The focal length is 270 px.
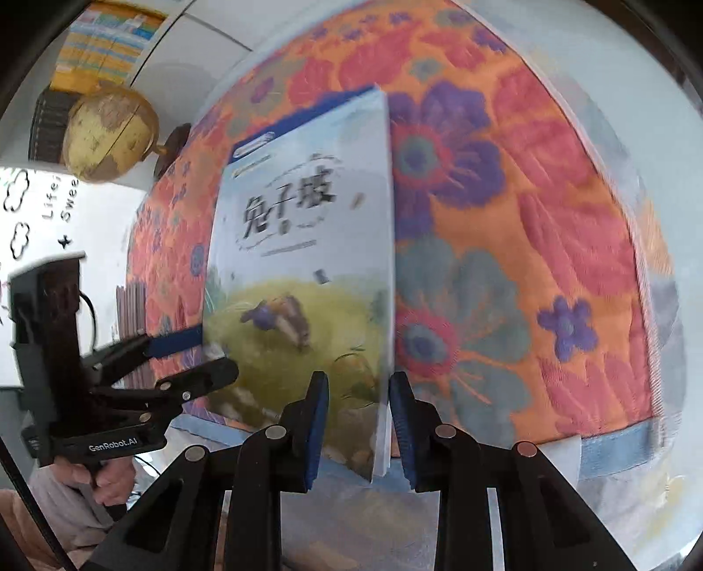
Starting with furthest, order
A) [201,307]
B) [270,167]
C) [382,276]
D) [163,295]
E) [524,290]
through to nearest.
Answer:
1. [163,295]
2. [201,307]
3. [270,167]
4. [382,276]
5. [524,290]

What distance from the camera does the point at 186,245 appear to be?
10.63 inches

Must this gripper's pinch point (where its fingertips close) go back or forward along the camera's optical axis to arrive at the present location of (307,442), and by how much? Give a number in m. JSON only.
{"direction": "back", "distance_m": 0.054}

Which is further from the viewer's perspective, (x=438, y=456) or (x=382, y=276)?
(x=382, y=276)

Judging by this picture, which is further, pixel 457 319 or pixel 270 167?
pixel 270 167

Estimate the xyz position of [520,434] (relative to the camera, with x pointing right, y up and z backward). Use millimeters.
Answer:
(78, -57, -100)

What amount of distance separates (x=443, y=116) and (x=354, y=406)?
0.558 feet

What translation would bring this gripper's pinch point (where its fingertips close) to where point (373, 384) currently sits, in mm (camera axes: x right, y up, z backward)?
(8, 0, 0)

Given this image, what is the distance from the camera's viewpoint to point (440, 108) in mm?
121

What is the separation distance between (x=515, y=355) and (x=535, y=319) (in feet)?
0.060

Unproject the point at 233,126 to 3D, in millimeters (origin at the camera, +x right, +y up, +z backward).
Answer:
(-141, 217, -239)

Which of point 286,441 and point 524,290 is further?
point 524,290

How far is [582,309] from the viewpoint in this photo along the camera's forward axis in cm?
8.7

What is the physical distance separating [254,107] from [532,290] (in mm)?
312

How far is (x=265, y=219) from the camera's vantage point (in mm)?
178

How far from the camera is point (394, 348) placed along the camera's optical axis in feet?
0.427

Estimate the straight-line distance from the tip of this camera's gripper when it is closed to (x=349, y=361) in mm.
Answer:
14

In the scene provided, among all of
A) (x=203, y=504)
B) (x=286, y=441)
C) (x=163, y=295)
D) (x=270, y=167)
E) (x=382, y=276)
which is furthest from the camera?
(x=163, y=295)

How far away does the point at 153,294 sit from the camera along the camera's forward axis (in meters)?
0.331

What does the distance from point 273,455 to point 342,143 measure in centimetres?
17.0

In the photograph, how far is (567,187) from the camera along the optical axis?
0.288 feet

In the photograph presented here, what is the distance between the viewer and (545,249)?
9.7cm

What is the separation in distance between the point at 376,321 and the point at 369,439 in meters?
0.061

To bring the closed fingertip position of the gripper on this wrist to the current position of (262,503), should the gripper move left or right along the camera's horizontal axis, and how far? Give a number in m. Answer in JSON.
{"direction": "left", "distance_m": 0.023}

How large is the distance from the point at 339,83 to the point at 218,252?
0.177 metres

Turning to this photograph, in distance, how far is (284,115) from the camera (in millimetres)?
191

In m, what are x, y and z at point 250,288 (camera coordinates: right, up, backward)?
(-0.074, 0.016, -0.183)
